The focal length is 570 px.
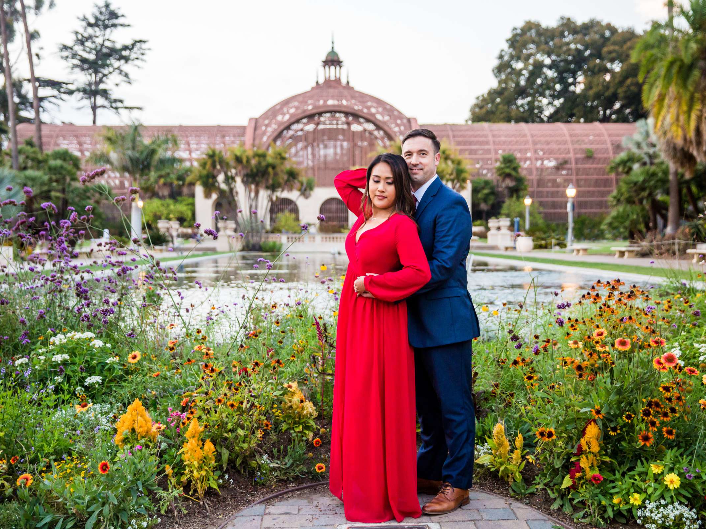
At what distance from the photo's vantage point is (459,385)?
2.56m

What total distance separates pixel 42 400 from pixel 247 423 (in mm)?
1214

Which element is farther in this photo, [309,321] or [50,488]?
[309,321]

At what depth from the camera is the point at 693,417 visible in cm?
261

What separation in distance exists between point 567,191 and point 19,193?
18.9 meters

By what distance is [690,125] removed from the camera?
15.9 m

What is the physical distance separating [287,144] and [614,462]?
39016mm

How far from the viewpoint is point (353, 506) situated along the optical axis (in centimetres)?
245

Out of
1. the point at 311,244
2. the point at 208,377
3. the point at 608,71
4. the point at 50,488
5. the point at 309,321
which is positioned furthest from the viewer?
the point at 608,71

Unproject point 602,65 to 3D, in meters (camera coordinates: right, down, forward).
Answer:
(21.62, -17.30, 49.24)

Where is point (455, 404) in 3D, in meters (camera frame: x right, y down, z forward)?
(0.46, 0.63, 2.55)

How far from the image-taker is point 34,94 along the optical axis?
25.2 m

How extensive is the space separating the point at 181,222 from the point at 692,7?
31.1 m

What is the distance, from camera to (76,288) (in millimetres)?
3966

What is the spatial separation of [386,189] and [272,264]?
147 cm

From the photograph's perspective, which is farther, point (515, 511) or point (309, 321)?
point (309, 321)

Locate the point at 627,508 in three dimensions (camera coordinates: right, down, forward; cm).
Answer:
(117, 105, 242)

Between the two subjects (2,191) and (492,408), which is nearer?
(492,408)

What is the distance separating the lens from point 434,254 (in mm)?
2527

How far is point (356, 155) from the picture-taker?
40.5 meters

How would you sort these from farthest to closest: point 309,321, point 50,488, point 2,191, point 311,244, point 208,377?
point 311,244, point 2,191, point 309,321, point 208,377, point 50,488

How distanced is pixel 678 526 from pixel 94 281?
4.43m

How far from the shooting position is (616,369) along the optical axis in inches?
100
